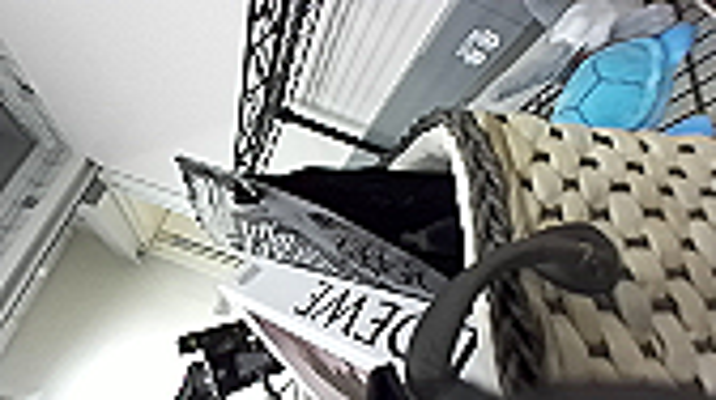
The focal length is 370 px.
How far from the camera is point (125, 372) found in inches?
93.23

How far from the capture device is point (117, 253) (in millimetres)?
2562

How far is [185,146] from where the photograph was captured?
4.063 ft

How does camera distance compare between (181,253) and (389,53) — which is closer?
(389,53)

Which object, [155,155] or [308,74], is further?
[155,155]

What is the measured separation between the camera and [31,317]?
2311 millimetres

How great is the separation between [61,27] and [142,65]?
0.192 meters

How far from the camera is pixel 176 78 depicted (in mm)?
939

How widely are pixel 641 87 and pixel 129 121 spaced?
4.220 ft

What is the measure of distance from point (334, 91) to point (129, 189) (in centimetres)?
125.0

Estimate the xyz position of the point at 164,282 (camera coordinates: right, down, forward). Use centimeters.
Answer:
(-128.4, 55.9, 259.4)

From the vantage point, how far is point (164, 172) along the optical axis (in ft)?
4.800

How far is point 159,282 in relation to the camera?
101.84 inches

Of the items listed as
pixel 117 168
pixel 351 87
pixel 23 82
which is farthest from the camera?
pixel 117 168

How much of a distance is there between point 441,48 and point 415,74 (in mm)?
79

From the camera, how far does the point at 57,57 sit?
98.9 cm

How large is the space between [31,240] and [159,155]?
55.8 centimetres

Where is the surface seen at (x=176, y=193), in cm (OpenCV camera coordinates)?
(-74.2, -4.2, 161.3)

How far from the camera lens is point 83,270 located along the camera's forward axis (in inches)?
97.29

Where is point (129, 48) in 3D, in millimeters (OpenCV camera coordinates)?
(-522, -371, 887)

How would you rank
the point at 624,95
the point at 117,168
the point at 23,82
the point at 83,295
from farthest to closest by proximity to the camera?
the point at 83,295
the point at 117,168
the point at 23,82
the point at 624,95

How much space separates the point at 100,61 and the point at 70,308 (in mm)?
2113
